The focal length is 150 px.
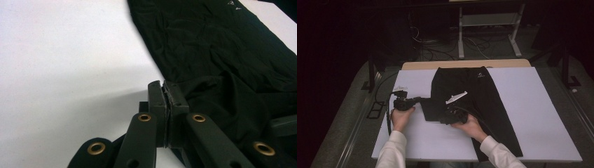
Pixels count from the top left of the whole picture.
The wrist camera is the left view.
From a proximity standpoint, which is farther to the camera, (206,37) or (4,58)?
(206,37)

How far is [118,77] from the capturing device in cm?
15.5

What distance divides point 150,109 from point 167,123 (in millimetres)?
12

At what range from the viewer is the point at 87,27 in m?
0.178

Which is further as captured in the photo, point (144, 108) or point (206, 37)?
point (206, 37)

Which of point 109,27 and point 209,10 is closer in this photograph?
point 109,27

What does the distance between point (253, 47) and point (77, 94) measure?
30.5cm

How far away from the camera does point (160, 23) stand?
218mm

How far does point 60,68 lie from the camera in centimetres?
13.9

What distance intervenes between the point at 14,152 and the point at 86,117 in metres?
0.047

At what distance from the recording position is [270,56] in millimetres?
283

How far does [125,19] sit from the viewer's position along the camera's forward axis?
0.211m

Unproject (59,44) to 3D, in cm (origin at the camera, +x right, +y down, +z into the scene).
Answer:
(-9.0, -4.0, 15.2)

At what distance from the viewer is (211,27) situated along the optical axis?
26.3 centimetres

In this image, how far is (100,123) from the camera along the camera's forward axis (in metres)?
0.125

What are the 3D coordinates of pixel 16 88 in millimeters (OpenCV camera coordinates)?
(-103, 3, 117)

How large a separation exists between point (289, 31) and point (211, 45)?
35.8 cm
